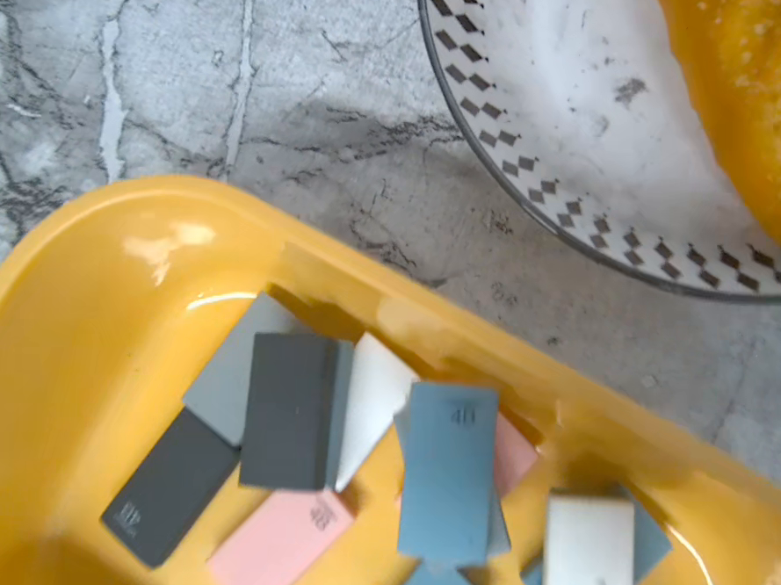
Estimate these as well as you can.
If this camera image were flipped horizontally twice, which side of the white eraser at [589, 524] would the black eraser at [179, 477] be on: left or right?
Left

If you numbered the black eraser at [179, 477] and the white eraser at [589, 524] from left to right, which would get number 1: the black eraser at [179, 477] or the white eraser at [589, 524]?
The black eraser

